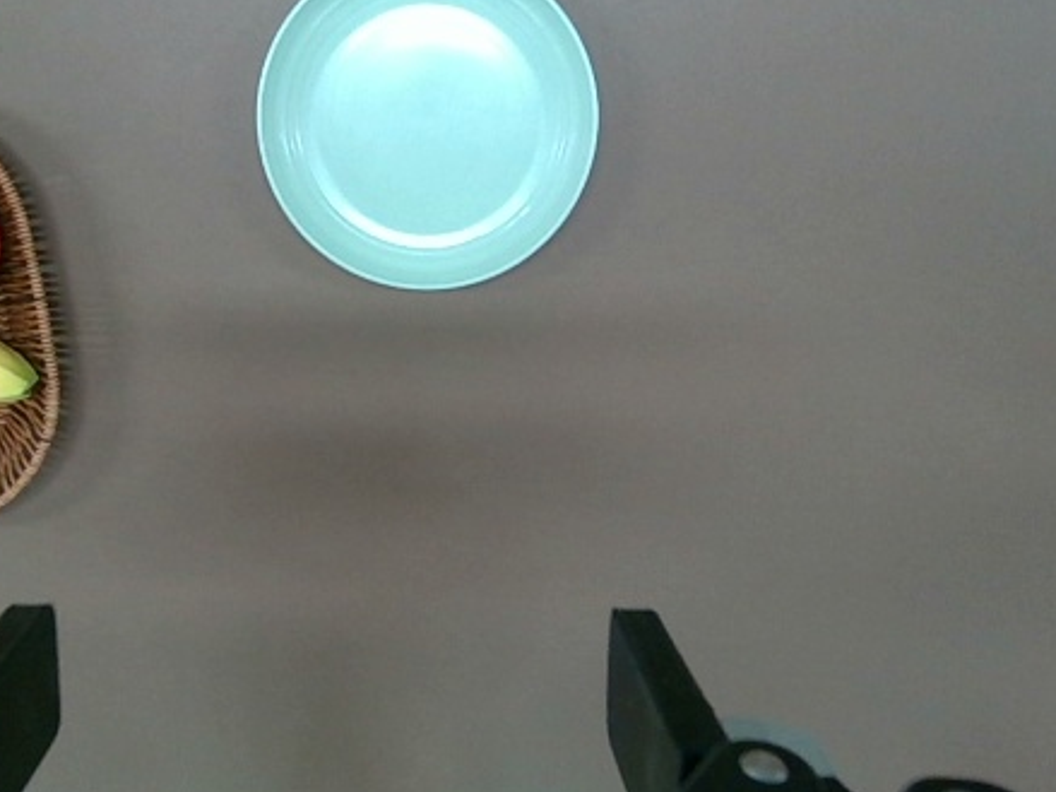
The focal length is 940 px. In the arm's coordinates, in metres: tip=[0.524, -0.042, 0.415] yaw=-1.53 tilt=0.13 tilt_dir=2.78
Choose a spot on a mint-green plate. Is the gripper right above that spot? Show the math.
Mint-green plate: pixel (426, 85)
Spot straight below the gripper: (412, 235)
Offset right in the picture ≈ 0.011 m
Offset up in the picture ≈ 0.090 m
Picture right, in the arm's axes = (cos(yaw), sin(yaw)) = (cos(-1.53), sin(-1.53)) = (0.041, -0.999)
Picture up, in the arm's axes = (-sin(yaw), cos(yaw)) = (0.999, 0.041)
Move = offset right × picture right + offset up × picture up = 0.011 × (0.041, -0.999) + 0.090 × (0.999, 0.041) = (0.090, -0.007) m
New position = tip + move = (0.524, -0.042) + (0.090, -0.007) = (0.614, -0.049) m
Distance to move = √(0.090² + (-0.007)²) = 0.090 m
Lined up (within 0.02 m)? 0.090 ≥ 0.02, so no
